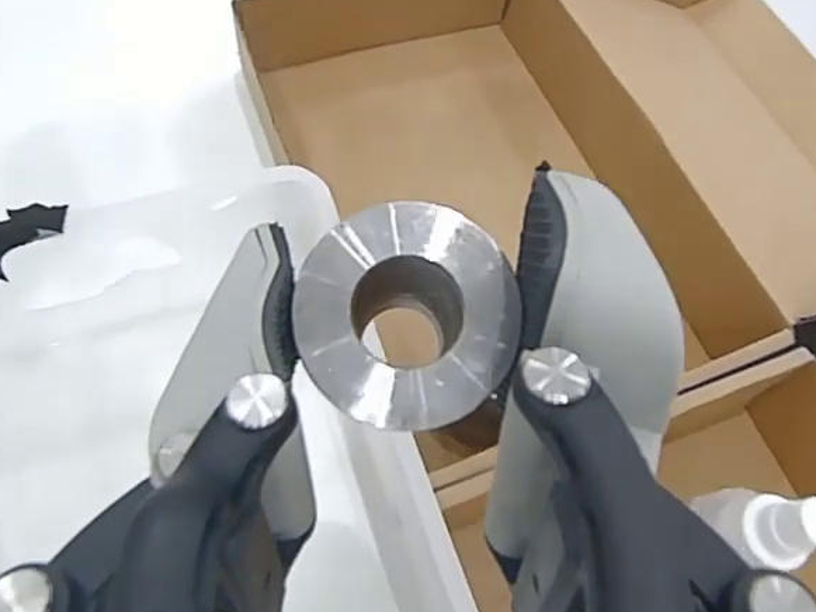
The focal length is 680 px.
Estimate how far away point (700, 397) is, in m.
0.310
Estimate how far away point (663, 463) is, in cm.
35.6
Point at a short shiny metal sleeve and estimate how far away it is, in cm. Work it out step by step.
Pixel: (405, 253)
Endpoints: (406, 201), (406, 430)
Apparent size = 430 − 201 = 229 px
Actual size ≈ 4.0 cm
Distance from the camera = focal length × actual size ÷ apparent size = 680 × 4.0 ÷ 229 = 11.9 cm
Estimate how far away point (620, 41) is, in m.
0.457
